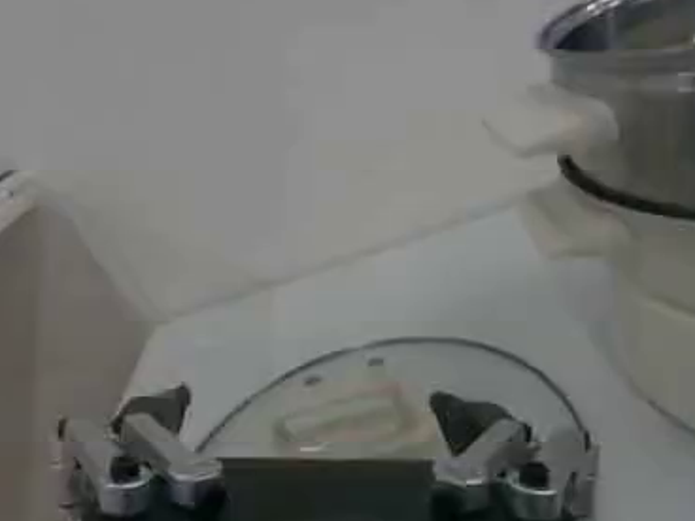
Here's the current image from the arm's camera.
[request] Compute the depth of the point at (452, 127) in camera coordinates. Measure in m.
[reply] ~0.672 metres
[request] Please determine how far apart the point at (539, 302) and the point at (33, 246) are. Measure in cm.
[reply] ~55.6 centimetres
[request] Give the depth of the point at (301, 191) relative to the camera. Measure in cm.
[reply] ~69.3 centimetres
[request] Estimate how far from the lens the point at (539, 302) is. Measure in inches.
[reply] ~20.8 inches
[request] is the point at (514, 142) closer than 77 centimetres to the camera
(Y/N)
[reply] Y
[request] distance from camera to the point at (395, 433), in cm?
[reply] ~39.2 centimetres
